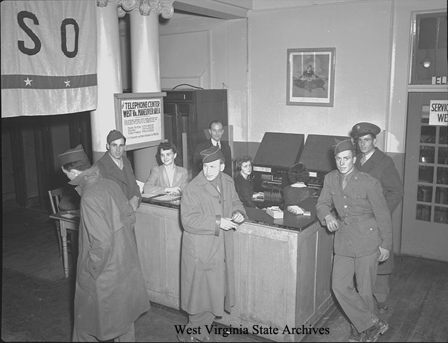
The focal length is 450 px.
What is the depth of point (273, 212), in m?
4.496
